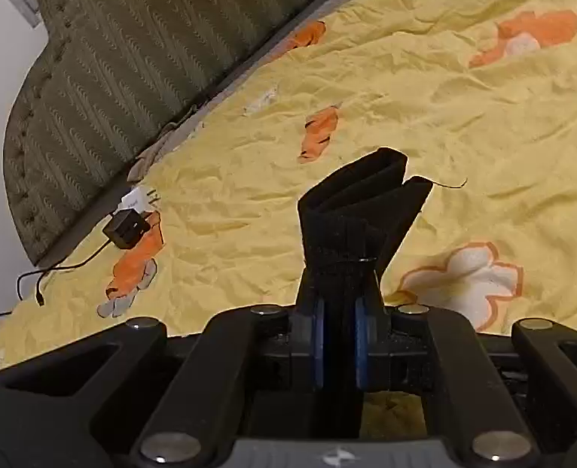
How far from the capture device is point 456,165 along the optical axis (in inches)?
14.04

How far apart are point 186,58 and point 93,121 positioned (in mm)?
256

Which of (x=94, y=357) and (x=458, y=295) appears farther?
(x=458, y=295)

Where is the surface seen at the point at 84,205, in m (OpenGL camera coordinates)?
(-0.472, 0.056, -1.247)

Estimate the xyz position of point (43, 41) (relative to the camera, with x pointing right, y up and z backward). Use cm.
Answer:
(-57.2, 41.8, -115.1)

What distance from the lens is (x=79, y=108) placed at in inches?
46.42

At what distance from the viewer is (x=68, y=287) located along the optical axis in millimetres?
774

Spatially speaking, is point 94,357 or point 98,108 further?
point 98,108

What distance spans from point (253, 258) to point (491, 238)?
0.722 feet

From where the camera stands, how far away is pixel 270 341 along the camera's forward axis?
10.2 centimetres

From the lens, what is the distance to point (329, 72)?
660 mm

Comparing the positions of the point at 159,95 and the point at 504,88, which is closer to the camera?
the point at 504,88

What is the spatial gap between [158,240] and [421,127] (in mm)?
355

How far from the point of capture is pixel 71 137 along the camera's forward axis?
3.914 ft

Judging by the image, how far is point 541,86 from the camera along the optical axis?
34.7 cm

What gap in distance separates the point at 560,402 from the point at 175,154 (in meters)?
0.85

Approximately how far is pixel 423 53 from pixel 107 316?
0.43m

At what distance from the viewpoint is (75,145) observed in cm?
120.1

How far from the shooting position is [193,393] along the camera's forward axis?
2.87 inches

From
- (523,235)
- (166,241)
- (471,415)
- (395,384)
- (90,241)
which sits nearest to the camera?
(471,415)

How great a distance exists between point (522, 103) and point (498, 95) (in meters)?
0.03

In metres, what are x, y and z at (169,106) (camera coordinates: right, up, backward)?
(-0.274, 0.283, -1.237)

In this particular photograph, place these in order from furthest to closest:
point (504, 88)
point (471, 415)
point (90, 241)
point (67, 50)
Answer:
point (67, 50)
point (90, 241)
point (504, 88)
point (471, 415)
